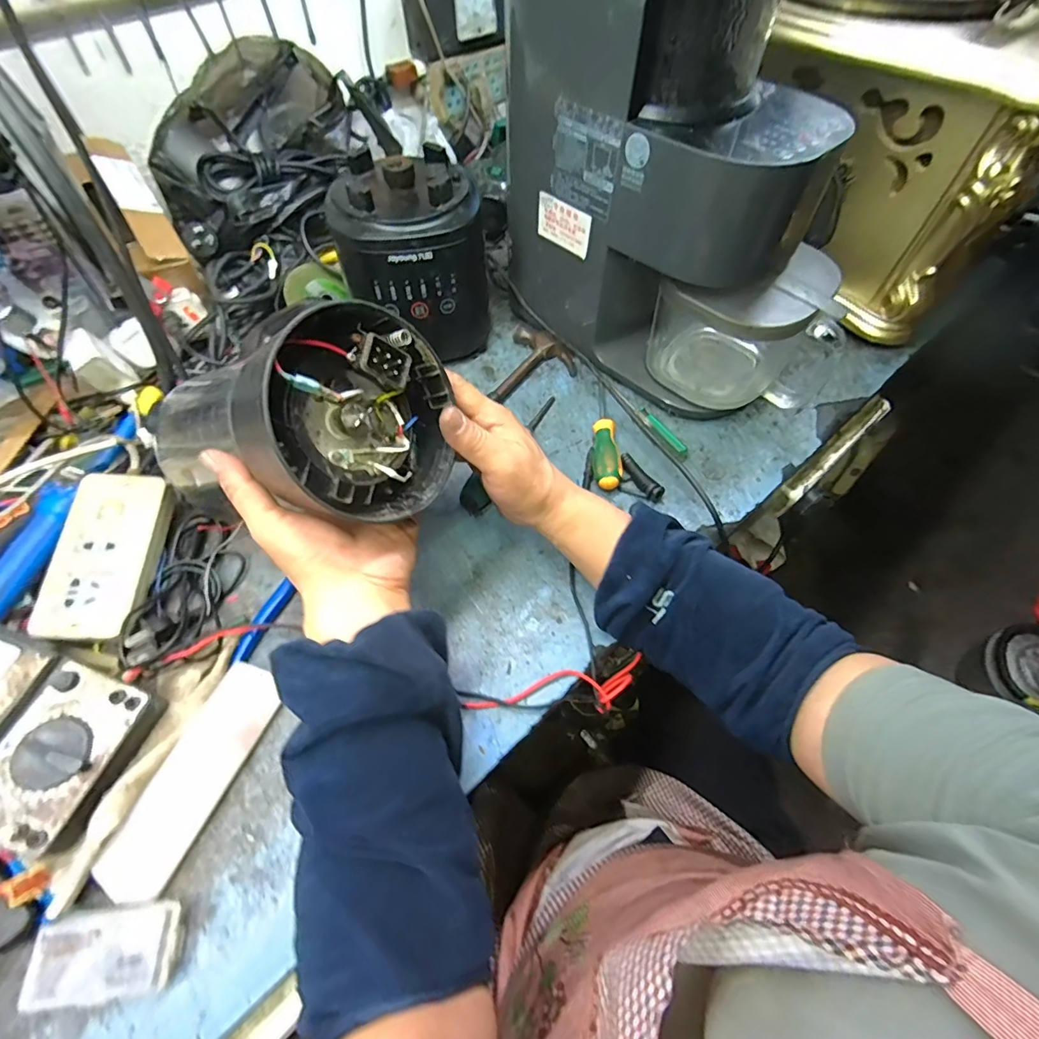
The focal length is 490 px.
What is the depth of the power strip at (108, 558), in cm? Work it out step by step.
Edge pixels: (135, 475), (75, 642)
Real size ~ 15.4 cm
Apparent size = sqrt((135 - 75)**2 + (642 - 475)**2) = 177 px
Depth = focal length * real size / apparent size = 490 * 15.4 / 177 = 42.6 cm
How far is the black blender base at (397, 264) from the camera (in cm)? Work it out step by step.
Edge pixels: (440, 148), (441, 361)
Real size ~ 24.6 cm
Apparent size = sqrt((441 - 440)**2 + (361 - 148)**2) = 213 px
Depth = focal length * real size / apparent size = 490 * 24.6 / 213 = 56.6 cm
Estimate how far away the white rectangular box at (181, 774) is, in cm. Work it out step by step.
Edge pixels: (266, 671), (113, 902)
Real size ~ 20.3 cm
Apparent size = sqrt((266 - 113)**2 + (902 - 671)**2) = 277 px
Depth = focal length * real size / apparent size = 490 * 20.3 / 277 = 35.9 cm
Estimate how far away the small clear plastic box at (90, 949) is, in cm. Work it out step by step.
Edge pixels: (26, 969), (181, 949)
Real size ~ 9.8 cm
Apparent size = sqrt((181 - 26)**2 + (969 - 949)**2) = 156 px
Depth = focal length * real size / apparent size = 490 * 9.8 / 156 = 30.8 cm
